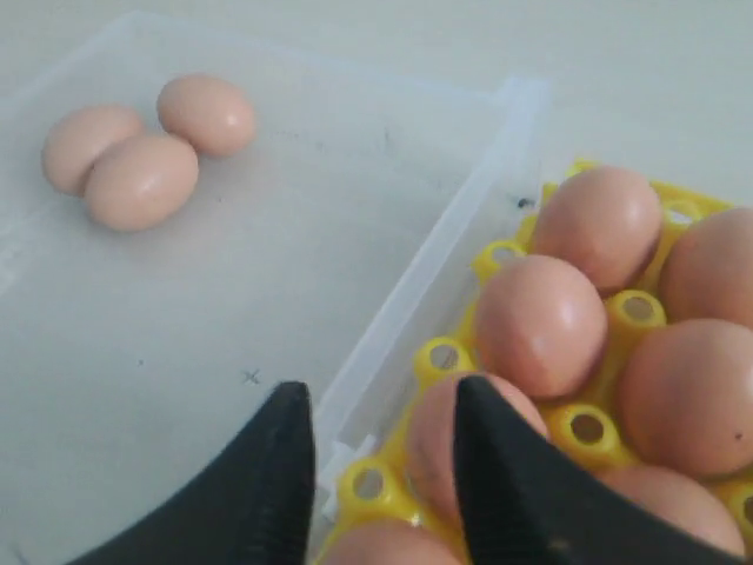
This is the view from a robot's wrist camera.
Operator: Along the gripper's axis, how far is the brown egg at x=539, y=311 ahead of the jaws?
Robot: About 5.7 cm.
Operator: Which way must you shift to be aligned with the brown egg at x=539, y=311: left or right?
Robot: Right.
